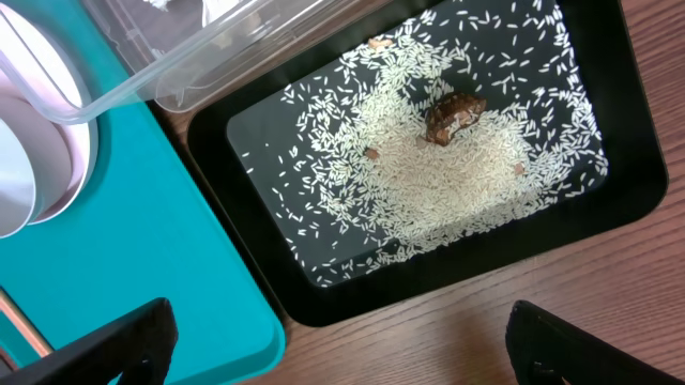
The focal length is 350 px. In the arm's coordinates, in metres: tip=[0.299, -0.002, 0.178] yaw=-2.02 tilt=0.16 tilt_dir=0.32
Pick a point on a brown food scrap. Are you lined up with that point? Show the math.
Brown food scrap: at (460, 107)
Going straight down, the gripper lands at: (367, 163)
Offset right in the image ≈ 0.060 m
Offset up in the image ≈ 0.046 m
Image right, in the arm's axes = (cos(yaw), sin(yaw)) = (cos(-2.02), sin(-2.02)) = (-0.434, -0.901)
Image up, in the arm's axes = (-sin(yaw), cos(yaw)) = (0.901, -0.434)
Move = offset right · image right + offset up · image up = 0.060 · (-0.434, -0.901) + 0.046 · (0.901, -0.434) = (0.015, -0.074) m
Target = tip + move = (0.299, -0.002) + (0.015, -0.074) = (0.314, -0.076) m
Distance to move = √(0.015² + (-0.074)²) = 0.076 m
Lined up (within 0.02 m)? 0.076 ≥ 0.02, so no
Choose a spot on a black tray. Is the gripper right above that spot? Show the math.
Black tray: at (612, 206)
Going straight down, the gripper lands at: (367, 163)
Offset right in the image ≈ 0.171 m
Offset up in the image ≈ -0.020 m
Image right, in the arm's axes = (cos(yaw), sin(yaw)) = (cos(-2.02), sin(-2.02)) = (-0.434, -0.901)
Image up, in the arm's axes = (-sin(yaw), cos(yaw)) = (0.901, -0.434)
Move = offset right · image right + offset up · image up = 0.171 · (-0.434, -0.901) + (-0.020) · (0.901, -0.434) = (-0.092, -0.145) m
Target = tip + move = (0.299, -0.002) + (-0.092, -0.145) = (0.207, -0.147) m
Distance to move = √((-0.092)² + (-0.145)²) = 0.172 m
Lined up (within 0.02 m)? 0.172 ≥ 0.02, so no
